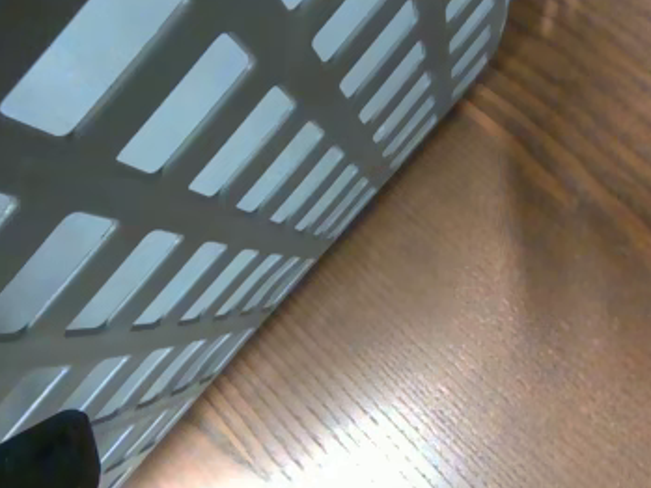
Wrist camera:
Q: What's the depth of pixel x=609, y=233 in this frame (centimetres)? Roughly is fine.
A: Pixel x=609, y=233 has a depth from the camera of 25 cm.
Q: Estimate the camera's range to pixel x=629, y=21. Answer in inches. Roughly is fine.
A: In camera coordinates, pixel x=629, y=21 has a depth of 10 in.
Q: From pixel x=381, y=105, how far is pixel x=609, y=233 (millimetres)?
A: Pixel x=609, y=233 lies at a distance from pixel x=381, y=105 of about 141 mm.
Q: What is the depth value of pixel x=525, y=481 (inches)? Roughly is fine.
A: Pixel x=525, y=481 appears at a camera distance of 10 in.
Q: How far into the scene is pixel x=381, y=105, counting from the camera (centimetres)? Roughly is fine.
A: The range from the camera to pixel x=381, y=105 is 16 cm.
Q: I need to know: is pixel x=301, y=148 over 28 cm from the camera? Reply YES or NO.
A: NO.
